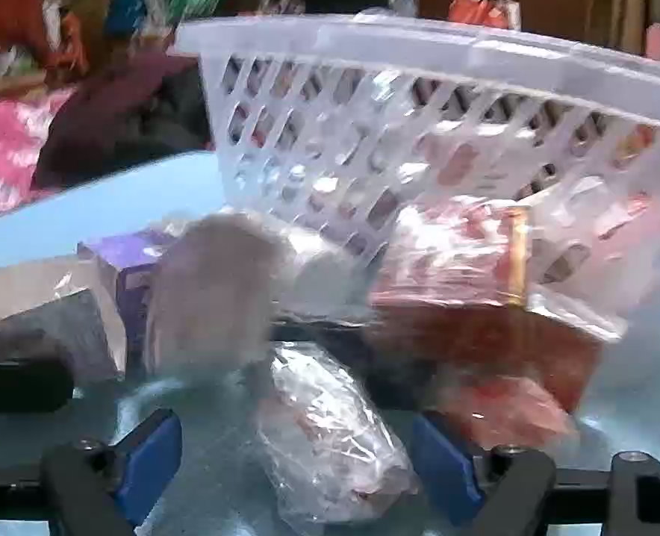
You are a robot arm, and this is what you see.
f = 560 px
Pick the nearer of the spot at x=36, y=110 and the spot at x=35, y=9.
The spot at x=36, y=110
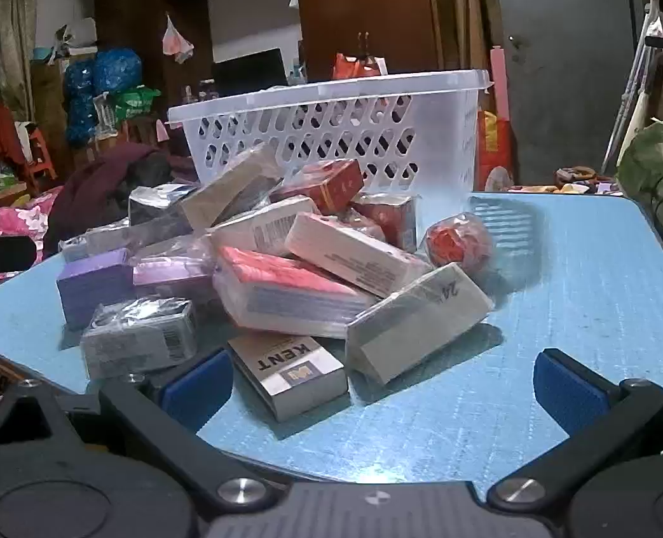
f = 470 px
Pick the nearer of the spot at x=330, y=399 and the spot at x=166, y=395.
The spot at x=166, y=395
